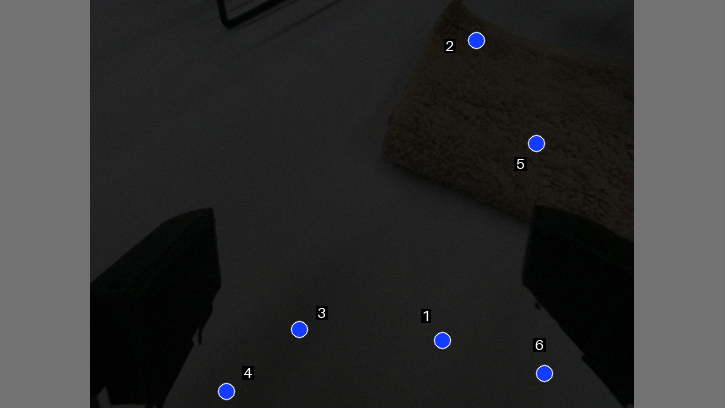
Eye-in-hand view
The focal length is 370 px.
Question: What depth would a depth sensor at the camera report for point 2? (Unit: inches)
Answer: 8.6

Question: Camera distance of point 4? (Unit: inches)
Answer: 4.6

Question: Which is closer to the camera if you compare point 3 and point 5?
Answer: point 3

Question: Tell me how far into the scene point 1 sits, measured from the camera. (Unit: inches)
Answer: 5.4

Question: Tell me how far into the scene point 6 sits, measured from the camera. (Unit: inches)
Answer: 5.4

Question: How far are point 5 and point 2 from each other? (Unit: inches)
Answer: 3.0

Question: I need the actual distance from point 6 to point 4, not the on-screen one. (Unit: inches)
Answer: 4.4

